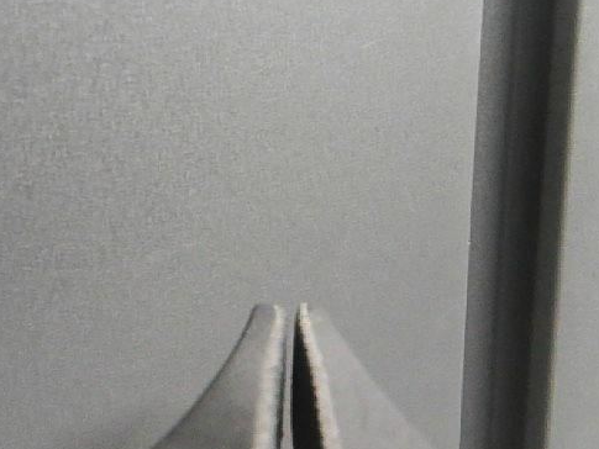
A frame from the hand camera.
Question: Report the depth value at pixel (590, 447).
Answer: 37.0 cm

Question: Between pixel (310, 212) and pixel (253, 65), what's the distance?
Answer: 6.4 cm

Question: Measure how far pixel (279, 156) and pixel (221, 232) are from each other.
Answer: 3.7 cm

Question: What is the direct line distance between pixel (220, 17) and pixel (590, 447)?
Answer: 32.3 cm

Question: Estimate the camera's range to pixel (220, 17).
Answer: 21.1 cm

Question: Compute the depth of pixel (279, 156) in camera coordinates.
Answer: 23.6 cm

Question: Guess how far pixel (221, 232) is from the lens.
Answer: 22.8 cm

